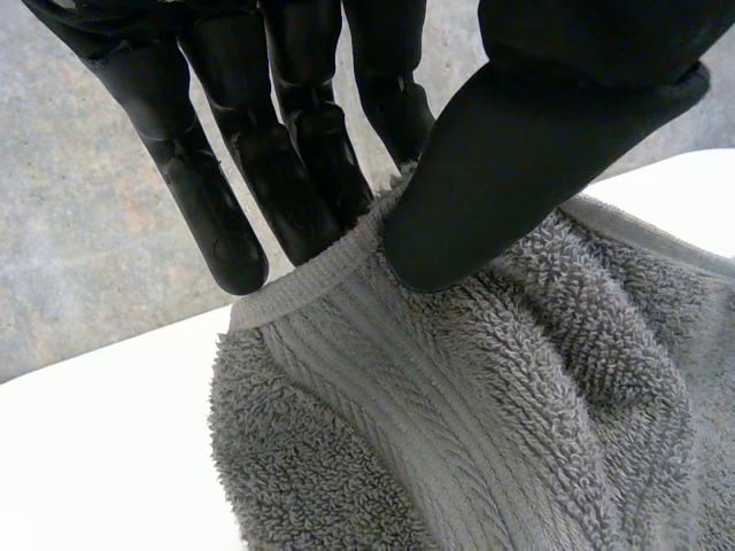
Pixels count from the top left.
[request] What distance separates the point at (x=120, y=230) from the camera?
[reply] 57.5 centimetres
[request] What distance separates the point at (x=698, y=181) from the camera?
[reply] 68.5 centimetres
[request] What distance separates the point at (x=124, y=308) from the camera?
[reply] 60.1 centimetres
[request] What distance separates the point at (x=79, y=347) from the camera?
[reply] 59.5 centimetres
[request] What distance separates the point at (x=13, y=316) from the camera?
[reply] 56.2 centimetres
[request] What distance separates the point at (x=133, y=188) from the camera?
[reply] 56.8 centimetres
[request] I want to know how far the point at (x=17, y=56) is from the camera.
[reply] 49.8 centimetres
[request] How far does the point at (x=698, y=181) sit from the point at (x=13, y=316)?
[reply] 98.1 centimetres
